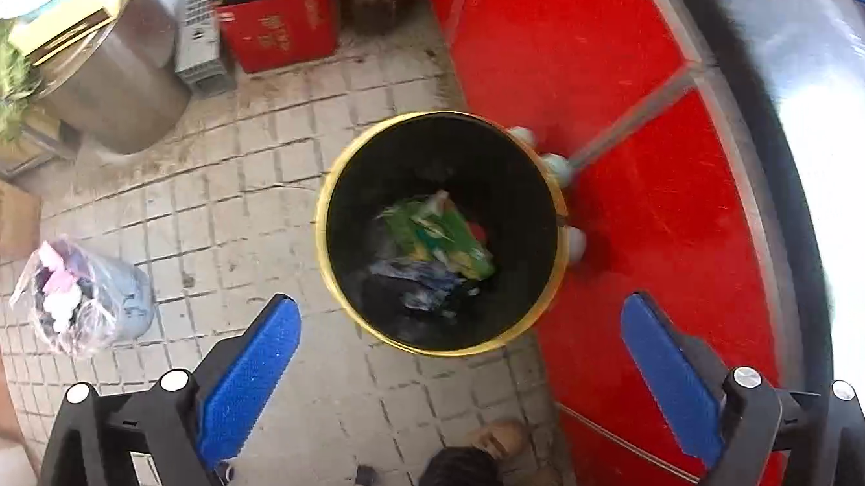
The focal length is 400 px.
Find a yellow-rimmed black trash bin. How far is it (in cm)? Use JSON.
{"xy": [496, 180], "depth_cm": 47.4}
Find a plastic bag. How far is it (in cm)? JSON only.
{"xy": [129, 291], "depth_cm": 60.8}
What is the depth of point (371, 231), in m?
0.527
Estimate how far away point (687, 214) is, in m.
0.267
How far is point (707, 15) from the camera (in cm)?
16.7
